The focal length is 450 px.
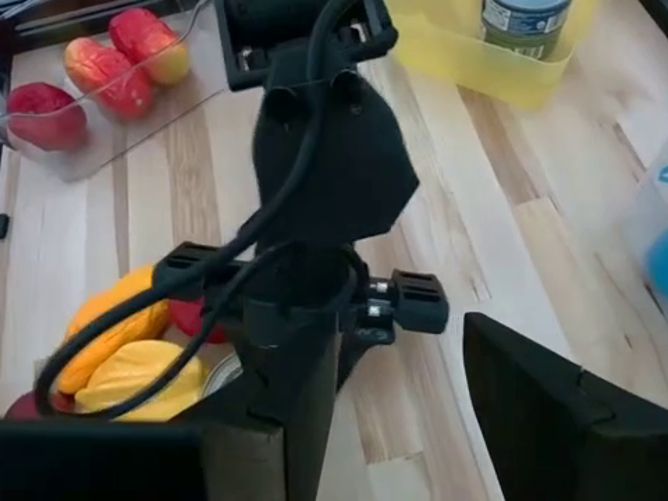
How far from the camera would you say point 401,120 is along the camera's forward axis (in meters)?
0.457

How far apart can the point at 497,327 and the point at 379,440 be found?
275 millimetres

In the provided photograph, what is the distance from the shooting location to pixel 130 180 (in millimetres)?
475

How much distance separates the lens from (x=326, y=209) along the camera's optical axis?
180mm

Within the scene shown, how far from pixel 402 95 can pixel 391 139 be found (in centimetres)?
32.6

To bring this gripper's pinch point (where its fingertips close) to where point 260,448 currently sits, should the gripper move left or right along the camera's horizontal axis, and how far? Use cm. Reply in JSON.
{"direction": "left", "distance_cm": 2.5}

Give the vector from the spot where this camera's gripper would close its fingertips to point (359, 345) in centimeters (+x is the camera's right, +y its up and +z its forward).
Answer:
(0.0, -4.2, 18.2)

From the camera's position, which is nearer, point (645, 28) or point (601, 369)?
point (601, 369)

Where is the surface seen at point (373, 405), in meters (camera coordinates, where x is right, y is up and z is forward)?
(0.031, -0.120, 0.348)

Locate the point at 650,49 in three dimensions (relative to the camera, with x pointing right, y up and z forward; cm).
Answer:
(32.9, 20.9, 45.0)

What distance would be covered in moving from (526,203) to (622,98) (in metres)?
0.160

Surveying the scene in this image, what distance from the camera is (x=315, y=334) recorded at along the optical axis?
0.299ft

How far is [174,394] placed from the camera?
0.330 meters

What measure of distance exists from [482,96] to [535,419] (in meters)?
0.445

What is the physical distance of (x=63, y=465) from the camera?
37mm

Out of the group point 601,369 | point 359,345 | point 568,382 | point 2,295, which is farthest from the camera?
point 2,295

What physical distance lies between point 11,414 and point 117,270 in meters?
0.138

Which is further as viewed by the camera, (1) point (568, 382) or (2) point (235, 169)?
(2) point (235, 169)

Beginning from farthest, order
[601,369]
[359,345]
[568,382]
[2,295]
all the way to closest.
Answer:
[2,295] > [601,369] > [359,345] > [568,382]

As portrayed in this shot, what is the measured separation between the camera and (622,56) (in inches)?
17.80

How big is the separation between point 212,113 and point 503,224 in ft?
1.065

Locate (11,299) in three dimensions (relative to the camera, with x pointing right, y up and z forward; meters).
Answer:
(-0.298, -0.046, 0.435)

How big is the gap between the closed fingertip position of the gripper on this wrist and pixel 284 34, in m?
0.174

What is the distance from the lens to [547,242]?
1.251 ft

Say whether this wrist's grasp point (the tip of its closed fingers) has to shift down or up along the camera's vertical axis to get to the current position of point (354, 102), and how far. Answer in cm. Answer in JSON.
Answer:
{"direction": "up", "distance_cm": 7.4}

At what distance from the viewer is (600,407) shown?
2.36 inches
